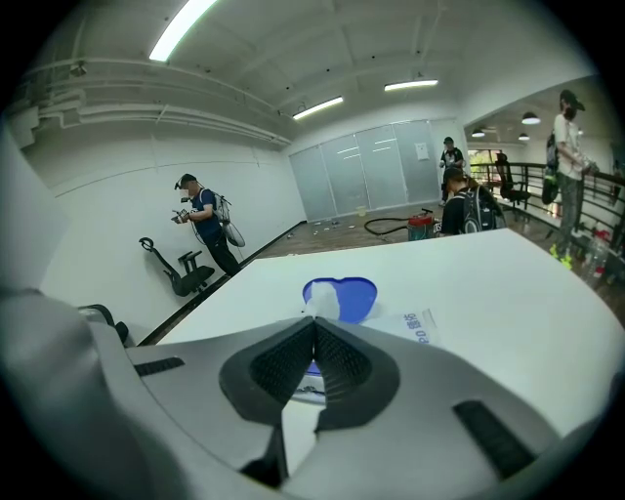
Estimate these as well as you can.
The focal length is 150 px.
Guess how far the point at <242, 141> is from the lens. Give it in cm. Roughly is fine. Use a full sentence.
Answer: In camera coordinates, the point at <242, 141> has a depth of 289 cm.
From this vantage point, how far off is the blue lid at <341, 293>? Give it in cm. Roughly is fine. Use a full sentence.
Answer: Along the camera's viewing axis, the blue lid at <341, 293> is 21 cm out.
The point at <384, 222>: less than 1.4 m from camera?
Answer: no
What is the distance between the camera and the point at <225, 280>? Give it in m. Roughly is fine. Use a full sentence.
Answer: Measured from the camera, the point at <225, 280> is 2.27 m away.
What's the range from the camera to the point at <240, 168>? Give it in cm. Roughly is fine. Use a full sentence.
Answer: The estimated depth of the point at <240, 168> from the camera is 288 cm.
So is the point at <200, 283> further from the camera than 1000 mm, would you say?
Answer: yes
